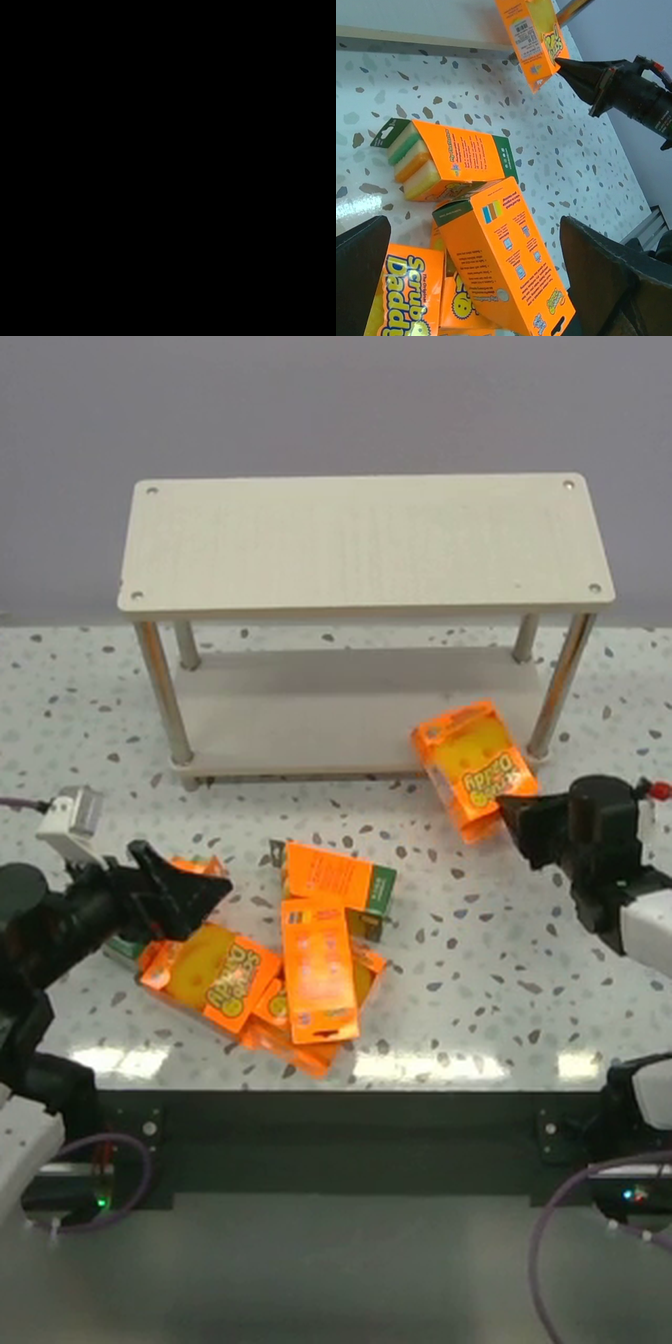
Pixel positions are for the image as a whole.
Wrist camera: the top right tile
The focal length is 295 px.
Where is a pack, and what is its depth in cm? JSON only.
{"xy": [504, 257], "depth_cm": 26.9}
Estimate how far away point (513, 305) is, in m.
0.266
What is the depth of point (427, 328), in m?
0.273
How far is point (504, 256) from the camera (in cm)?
26.9
